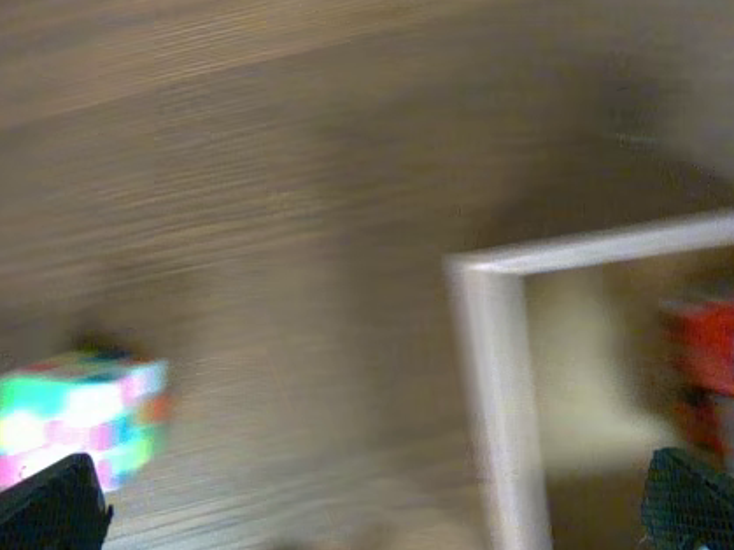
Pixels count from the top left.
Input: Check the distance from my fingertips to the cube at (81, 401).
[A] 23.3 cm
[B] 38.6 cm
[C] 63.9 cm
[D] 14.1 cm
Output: [A]
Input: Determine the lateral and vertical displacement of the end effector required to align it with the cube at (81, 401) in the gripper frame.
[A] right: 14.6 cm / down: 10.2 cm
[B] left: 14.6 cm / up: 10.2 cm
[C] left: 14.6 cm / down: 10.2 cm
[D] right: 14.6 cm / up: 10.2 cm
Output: [C]
